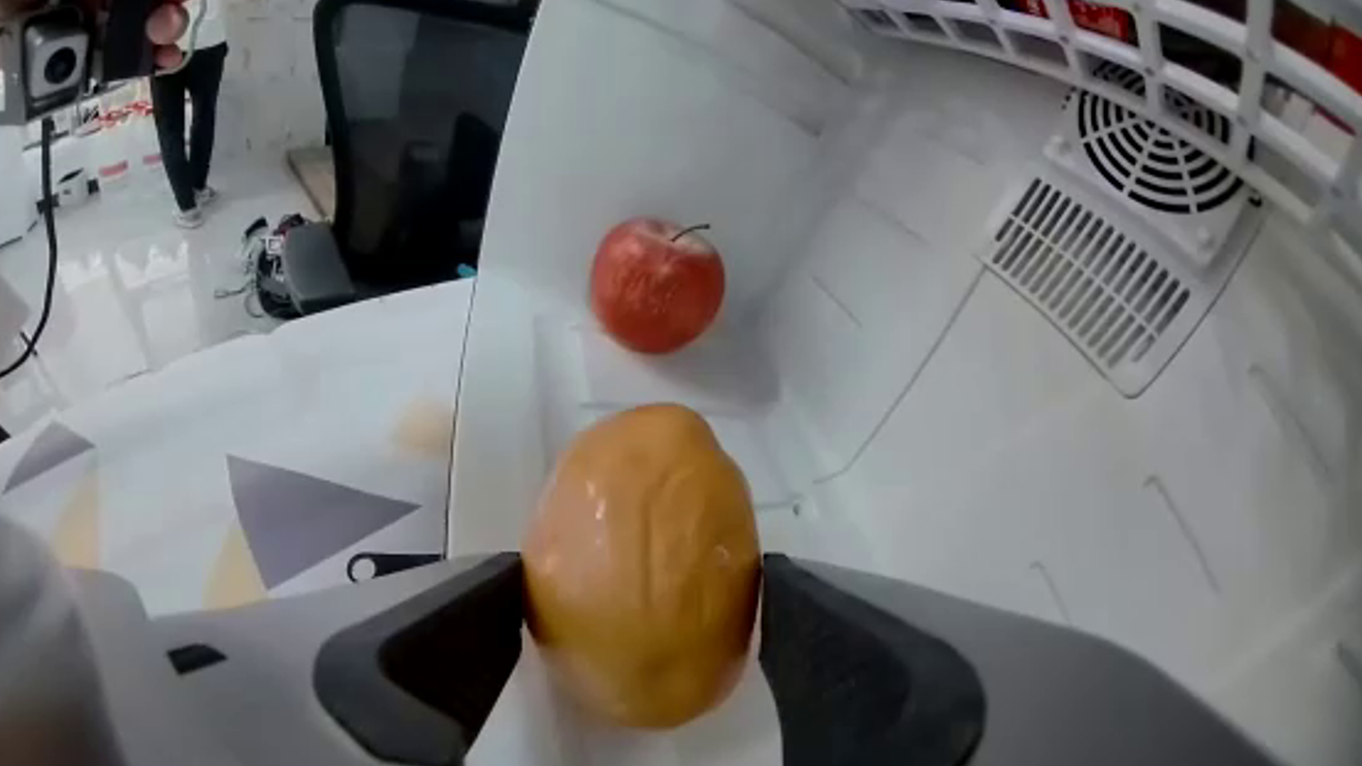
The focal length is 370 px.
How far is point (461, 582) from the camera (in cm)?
7.0
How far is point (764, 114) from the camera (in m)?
0.194
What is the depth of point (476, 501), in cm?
13.8
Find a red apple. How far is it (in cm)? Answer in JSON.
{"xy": [661, 286], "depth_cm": 19.4}
